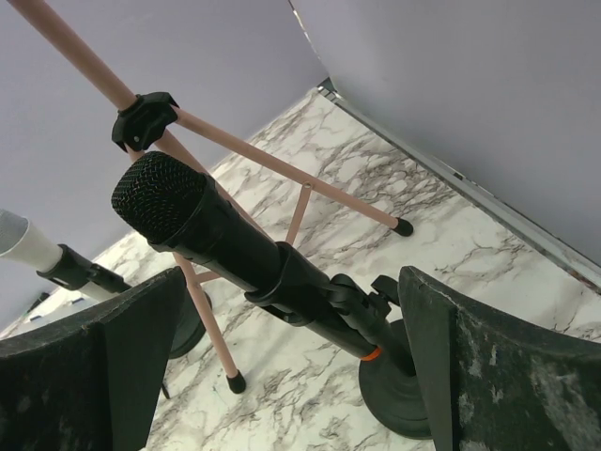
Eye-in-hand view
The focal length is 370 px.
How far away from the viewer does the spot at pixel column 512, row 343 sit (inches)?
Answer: 2.8 in
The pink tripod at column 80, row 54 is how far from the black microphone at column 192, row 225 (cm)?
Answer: 19.6 cm
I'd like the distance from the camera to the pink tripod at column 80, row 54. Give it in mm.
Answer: 278 mm
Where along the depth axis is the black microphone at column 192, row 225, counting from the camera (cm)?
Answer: 18.7 cm
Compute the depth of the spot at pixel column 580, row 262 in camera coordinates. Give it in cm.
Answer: 35.9 cm
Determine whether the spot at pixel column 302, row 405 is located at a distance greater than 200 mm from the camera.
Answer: yes
